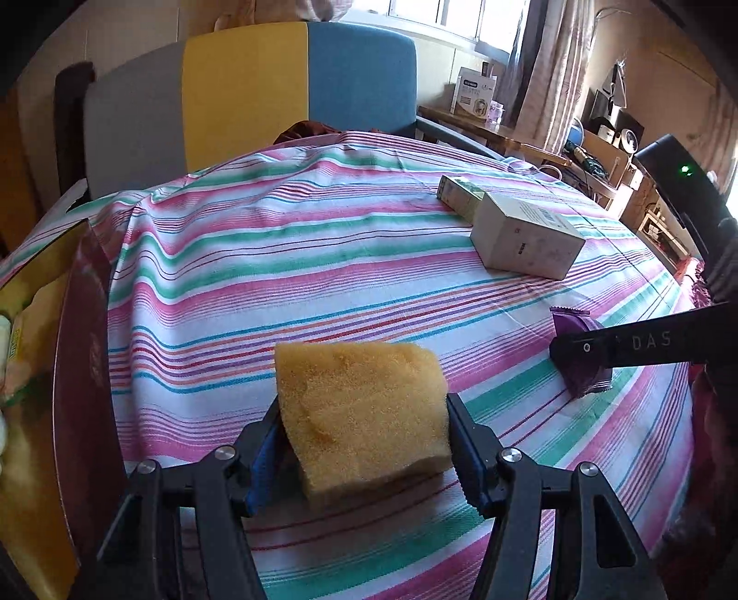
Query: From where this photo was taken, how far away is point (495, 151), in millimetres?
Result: 754 millimetres
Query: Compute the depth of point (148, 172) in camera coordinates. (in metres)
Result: 0.566 metres
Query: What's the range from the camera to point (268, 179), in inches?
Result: 10.9 inches
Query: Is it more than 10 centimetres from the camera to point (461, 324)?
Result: yes
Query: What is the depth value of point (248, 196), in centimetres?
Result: 25.1 centimetres
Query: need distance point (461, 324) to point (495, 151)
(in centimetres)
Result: 90.2 centimetres
